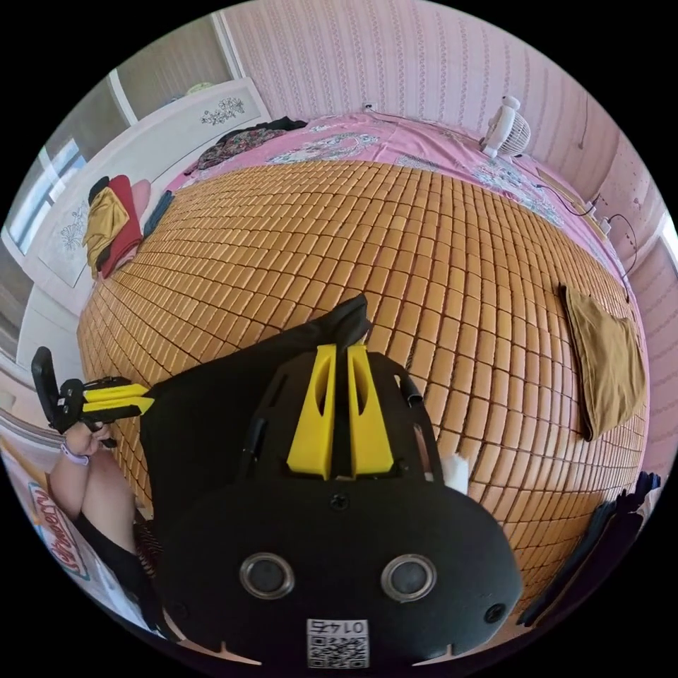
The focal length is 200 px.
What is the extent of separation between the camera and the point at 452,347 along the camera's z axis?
8.31 inches

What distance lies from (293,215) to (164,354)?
1.155ft

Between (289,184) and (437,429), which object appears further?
(289,184)

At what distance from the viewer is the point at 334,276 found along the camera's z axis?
0.267m

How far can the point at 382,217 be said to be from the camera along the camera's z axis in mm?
301

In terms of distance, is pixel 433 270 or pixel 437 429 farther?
pixel 433 270

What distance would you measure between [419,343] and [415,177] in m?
0.433

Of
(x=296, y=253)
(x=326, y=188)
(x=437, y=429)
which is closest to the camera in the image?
(x=437, y=429)

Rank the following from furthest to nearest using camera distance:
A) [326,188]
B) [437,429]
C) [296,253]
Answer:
[326,188], [296,253], [437,429]

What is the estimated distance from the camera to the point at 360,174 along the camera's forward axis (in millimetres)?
371

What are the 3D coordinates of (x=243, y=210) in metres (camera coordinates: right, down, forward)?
(-0.233, -0.325, 0.377)

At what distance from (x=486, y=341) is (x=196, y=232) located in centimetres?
64.4

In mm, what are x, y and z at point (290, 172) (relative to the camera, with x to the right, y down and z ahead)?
(-145, -503, 433)

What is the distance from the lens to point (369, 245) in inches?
11.03

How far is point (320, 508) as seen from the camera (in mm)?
42

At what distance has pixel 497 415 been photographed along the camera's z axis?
0.175 m

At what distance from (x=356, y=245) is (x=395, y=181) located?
0.257 metres

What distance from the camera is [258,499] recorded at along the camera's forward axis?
0.043 metres

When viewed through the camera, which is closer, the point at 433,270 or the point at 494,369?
the point at 494,369

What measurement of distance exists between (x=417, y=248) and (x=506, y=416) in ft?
0.851

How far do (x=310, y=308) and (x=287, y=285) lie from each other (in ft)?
0.189

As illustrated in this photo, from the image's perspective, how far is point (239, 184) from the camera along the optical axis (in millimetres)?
455

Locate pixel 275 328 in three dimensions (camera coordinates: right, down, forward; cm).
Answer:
(-8.6, -2.4, 25.0)
